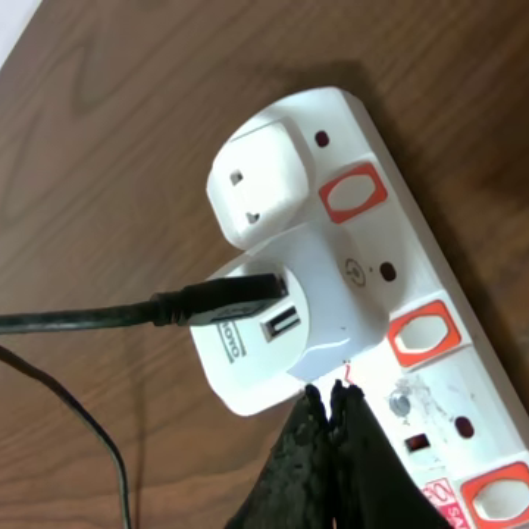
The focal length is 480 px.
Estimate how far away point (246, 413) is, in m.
0.160
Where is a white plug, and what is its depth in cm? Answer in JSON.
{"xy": [284, 346], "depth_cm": 14.2}
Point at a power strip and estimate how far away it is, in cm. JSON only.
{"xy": [431, 376], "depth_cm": 15.3}
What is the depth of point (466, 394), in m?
0.149
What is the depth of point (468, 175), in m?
0.170
